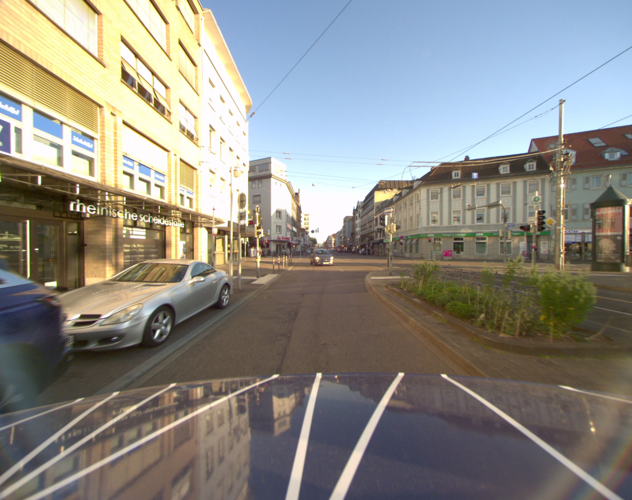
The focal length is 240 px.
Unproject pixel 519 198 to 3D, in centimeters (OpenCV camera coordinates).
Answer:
(2706, -684, 3195)

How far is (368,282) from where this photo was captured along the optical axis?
10987 mm

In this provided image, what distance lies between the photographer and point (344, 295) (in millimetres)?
8462

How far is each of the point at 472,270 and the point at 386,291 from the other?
1158 cm

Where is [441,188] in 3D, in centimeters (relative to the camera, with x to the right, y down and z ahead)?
(1866, -910, 3590)

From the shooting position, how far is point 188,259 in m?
14.8

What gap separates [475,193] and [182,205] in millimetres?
36631

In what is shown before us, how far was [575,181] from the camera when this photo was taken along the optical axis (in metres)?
29.5

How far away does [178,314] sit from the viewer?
441cm

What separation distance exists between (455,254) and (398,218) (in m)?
15.6

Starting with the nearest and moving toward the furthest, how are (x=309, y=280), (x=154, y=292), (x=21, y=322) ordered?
(x=21, y=322) → (x=154, y=292) → (x=309, y=280)

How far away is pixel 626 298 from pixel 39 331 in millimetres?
13472

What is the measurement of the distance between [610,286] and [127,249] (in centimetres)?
1977

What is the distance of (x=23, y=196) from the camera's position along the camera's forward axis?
683cm

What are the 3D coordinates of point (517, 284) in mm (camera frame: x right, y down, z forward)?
(3921, 685, 4671)

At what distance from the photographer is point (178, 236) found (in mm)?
12852

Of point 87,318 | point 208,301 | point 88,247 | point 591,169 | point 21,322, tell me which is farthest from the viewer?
point 591,169

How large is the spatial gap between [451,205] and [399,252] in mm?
14802

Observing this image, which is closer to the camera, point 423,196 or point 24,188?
point 24,188

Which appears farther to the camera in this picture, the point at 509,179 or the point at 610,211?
the point at 509,179

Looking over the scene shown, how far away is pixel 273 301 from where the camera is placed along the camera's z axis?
306 inches

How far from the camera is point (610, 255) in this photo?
48.1ft

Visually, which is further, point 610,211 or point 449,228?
point 449,228
